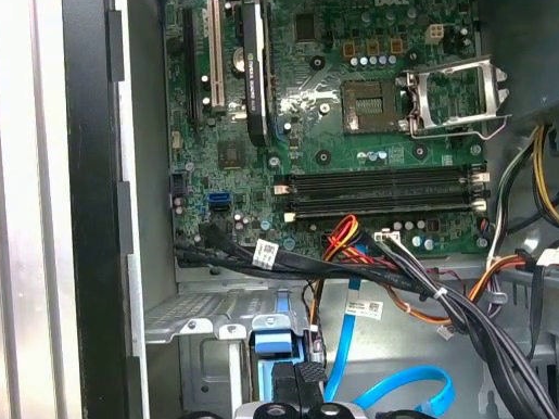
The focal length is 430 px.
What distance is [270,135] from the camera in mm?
311

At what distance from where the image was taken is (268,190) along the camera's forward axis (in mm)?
337

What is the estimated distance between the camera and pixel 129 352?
0.183 m

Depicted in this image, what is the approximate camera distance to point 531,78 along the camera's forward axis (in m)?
0.284

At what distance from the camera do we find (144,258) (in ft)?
0.870

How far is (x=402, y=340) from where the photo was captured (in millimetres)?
350

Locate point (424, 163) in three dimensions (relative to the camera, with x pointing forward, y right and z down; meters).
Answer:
(0.337, 0.113, -0.036)

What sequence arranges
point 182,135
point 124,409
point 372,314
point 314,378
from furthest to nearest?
point 182,135
point 372,314
point 124,409
point 314,378

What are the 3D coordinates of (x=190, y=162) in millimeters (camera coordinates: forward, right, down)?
(336, -70, -37)

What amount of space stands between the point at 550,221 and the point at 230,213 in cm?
23.4

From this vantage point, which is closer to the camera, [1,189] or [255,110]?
[255,110]

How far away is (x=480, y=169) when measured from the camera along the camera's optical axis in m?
0.326

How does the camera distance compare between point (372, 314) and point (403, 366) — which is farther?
point (403, 366)

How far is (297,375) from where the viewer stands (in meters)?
0.153

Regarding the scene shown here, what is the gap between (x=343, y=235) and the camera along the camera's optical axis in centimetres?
26.9

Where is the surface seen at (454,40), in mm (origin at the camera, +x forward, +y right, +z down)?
(339, 136, -131)

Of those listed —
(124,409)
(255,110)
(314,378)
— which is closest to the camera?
(314,378)

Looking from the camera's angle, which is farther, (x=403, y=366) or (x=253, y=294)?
(x=403, y=366)

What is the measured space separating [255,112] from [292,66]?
0.092 meters

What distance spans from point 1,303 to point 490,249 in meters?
0.399

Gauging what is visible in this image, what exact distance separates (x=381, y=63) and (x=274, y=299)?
0.197 metres

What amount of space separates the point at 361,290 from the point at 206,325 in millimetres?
165

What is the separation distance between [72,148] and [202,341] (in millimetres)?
215
